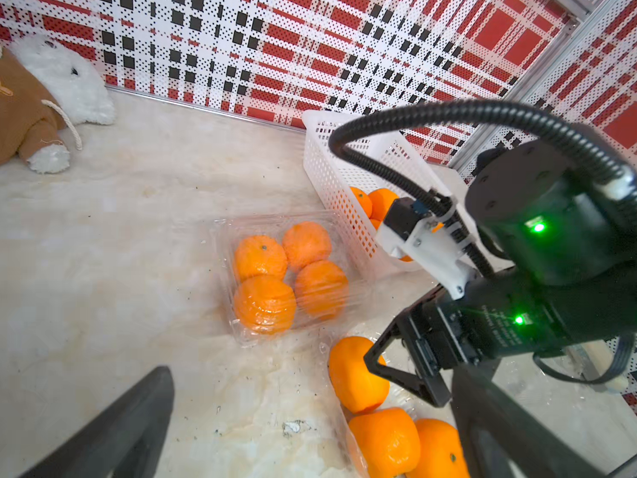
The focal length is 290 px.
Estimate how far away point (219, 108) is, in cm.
67.1
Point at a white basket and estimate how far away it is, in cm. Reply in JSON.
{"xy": [334, 174], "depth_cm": 47.4}
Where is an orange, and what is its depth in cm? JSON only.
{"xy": [363, 389], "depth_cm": 30.6}
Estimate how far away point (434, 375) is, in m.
0.21
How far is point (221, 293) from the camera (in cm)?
37.4
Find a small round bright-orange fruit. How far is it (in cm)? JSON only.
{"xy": [260, 258], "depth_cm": 36.1}
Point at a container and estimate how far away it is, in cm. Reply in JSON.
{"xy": [232, 229], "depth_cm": 44.3}
